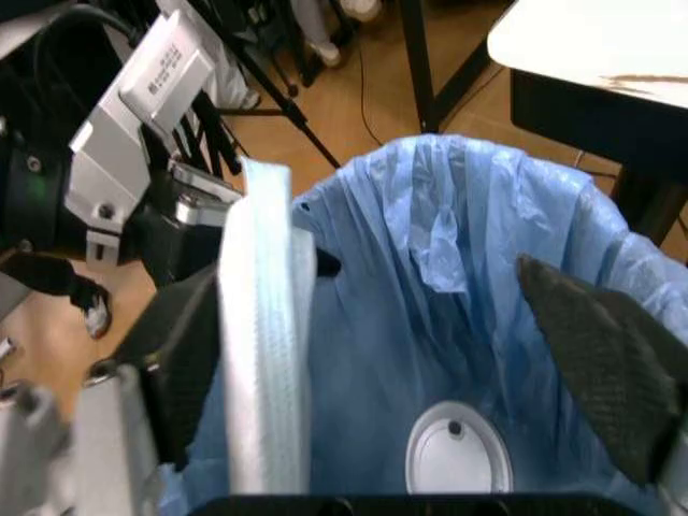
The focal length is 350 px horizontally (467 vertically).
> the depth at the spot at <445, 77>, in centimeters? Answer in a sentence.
The z-distance from the camera to the spot at <445, 77> is 157.7 centimeters.
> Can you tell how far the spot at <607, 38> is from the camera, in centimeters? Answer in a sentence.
From the lens, the spot at <607, 38> is about 19.8 centimeters away.
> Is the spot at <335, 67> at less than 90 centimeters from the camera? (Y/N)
N.
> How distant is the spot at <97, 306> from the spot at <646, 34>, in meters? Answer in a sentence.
The spot at <646, 34> and the spot at <97, 306> are 1.906 meters apart.
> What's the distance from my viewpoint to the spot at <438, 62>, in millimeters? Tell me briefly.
The spot at <438, 62> is at a depth of 1653 millimeters.
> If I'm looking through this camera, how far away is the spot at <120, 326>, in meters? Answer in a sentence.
In this image, the depth of the spot at <120, 326> is roughly 1.566 meters.
